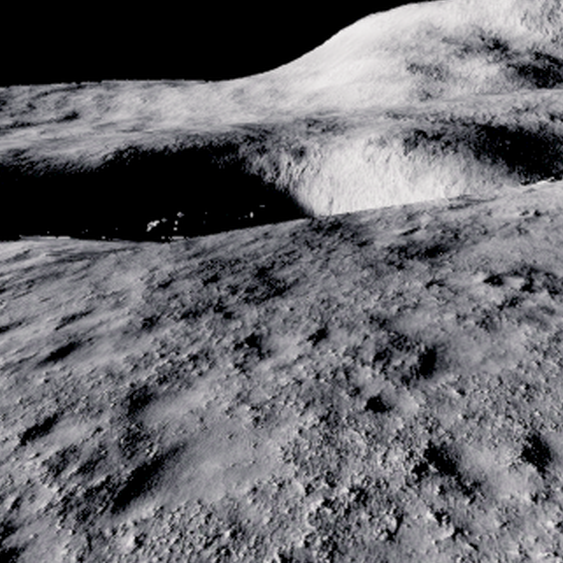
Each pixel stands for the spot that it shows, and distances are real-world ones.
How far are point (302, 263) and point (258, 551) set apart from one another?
8830 mm

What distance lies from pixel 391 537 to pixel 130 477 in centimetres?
284

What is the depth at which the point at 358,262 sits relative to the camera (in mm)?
12750

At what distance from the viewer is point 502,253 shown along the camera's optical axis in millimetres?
12445

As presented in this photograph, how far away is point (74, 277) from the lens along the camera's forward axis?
13458mm

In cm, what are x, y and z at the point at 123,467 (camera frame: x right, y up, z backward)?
(-168, -203, -606)

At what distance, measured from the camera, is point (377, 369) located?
301 inches

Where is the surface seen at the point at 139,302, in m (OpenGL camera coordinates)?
(-2.72, -0.49, -11.38)

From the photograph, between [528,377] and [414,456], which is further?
[528,377]

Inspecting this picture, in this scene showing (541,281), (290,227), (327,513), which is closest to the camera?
(327,513)

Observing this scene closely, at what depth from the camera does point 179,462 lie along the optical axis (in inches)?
238

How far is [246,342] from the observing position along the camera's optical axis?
29.4 feet

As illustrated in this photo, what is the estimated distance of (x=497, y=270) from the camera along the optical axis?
1130cm

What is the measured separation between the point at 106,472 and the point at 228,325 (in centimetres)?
408

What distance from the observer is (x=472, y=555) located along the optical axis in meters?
4.27

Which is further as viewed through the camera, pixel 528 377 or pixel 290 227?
pixel 290 227

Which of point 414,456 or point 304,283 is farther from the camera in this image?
point 304,283

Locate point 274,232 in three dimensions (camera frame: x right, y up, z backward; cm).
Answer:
(-12, 130, -1637)

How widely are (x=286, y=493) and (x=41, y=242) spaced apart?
15675 millimetres

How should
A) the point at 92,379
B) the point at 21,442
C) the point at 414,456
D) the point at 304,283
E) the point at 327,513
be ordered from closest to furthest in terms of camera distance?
the point at 327,513 < the point at 414,456 < the point at 21,442 < the point at 92,379 < the point at 304,283

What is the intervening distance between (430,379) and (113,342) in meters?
5.25

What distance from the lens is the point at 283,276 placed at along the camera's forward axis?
12.2 m

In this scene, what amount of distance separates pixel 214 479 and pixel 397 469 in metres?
1.88
